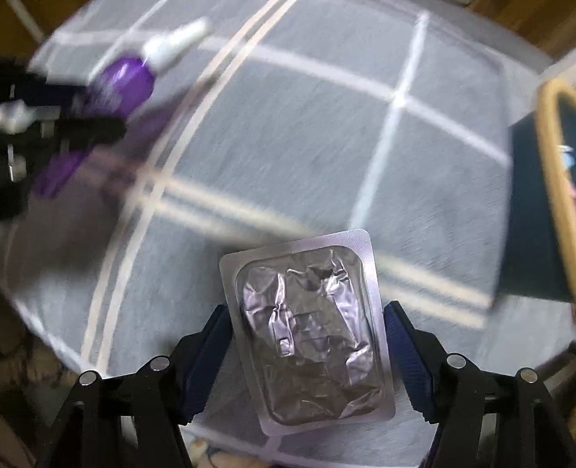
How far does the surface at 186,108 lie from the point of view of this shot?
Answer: 6.2 in
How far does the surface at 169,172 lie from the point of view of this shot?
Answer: 5.9 in
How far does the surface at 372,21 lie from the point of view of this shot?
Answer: 6.8 in
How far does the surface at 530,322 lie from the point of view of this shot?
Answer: 14.4 in
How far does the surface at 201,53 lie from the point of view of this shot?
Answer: 6.5 in
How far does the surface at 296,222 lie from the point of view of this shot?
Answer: 5.8 in
